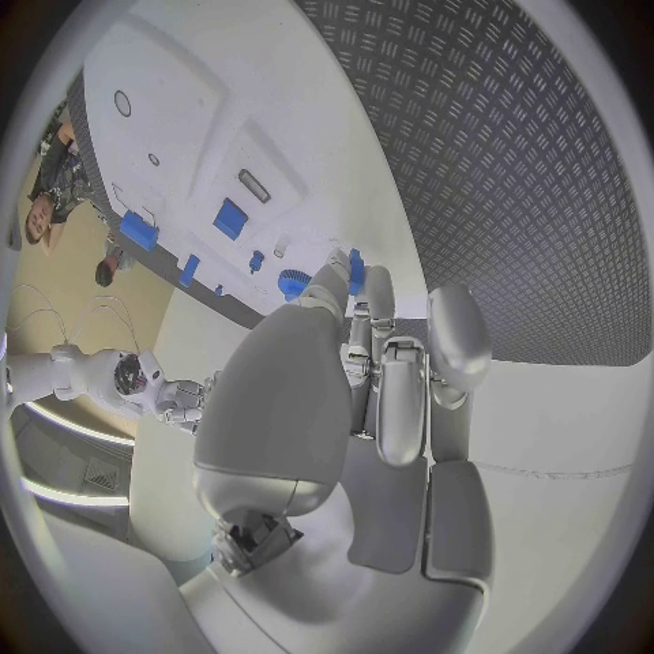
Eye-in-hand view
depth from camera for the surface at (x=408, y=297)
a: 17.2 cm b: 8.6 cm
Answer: a
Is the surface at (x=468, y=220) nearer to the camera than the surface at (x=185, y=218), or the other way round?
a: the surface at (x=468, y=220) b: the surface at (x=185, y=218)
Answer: a
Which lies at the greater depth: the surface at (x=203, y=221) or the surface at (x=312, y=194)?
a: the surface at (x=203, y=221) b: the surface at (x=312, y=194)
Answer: a
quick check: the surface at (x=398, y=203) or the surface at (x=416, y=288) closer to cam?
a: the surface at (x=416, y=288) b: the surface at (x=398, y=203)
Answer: b
